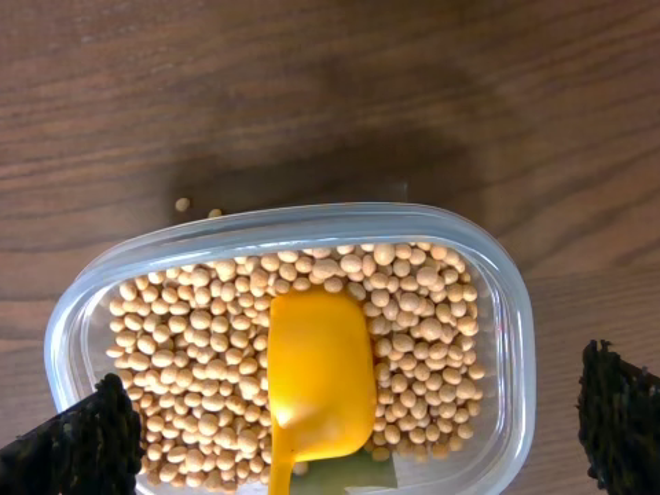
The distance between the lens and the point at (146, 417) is 17.2 cm.
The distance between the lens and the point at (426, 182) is 20.4 cm.
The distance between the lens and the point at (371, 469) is 17.6 cm.
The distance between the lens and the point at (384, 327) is 16.4 cm.
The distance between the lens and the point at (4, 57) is 19.2 cm.
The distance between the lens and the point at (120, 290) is 15.8 cm.
